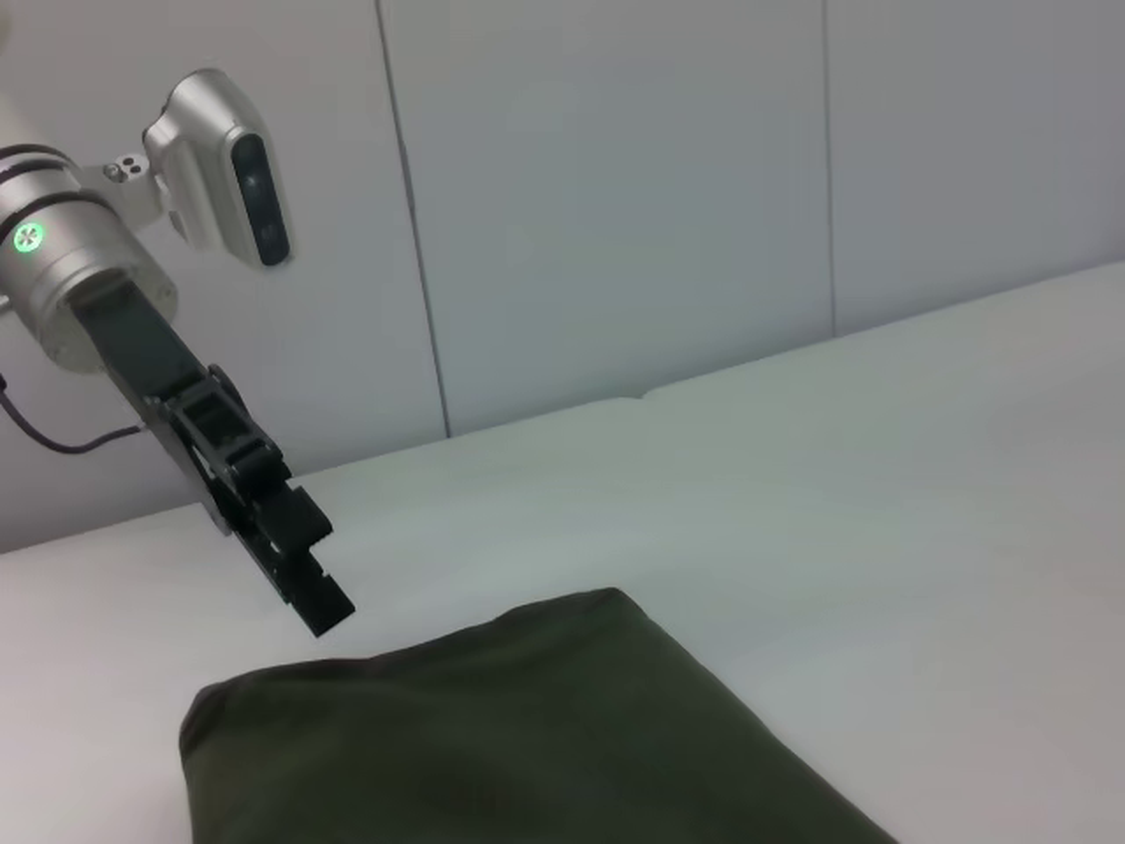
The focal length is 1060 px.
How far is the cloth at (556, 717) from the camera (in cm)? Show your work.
Real size ≈ 25.8 cm
Opposite edges: (187, 717), (756, 717)
Apparent size = 756 - 187 = 569 px
Distance from the camera = focal length · real size / apparent size = 1060 · 25.8 / 569 = 48.1 cm
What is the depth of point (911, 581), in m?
0.532
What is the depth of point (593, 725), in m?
0.442
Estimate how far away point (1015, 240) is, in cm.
107.4
